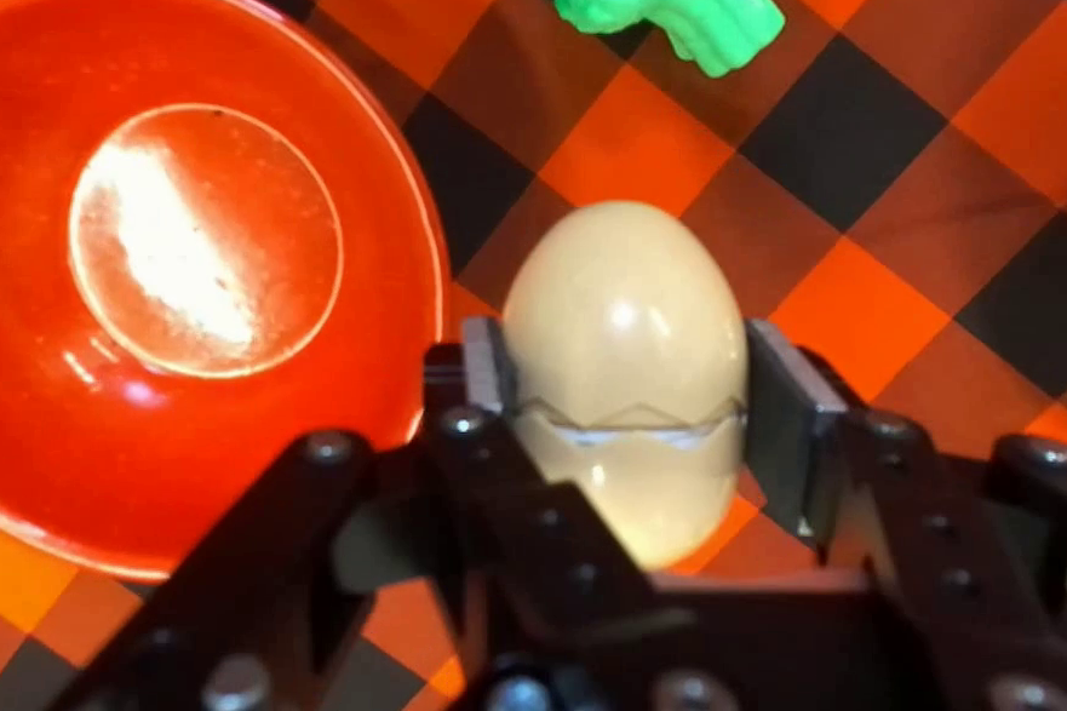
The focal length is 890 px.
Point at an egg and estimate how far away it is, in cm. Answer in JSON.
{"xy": [626, 356], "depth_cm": 14.4}
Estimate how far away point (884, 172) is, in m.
0.249
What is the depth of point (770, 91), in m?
0.247
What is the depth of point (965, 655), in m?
0.077
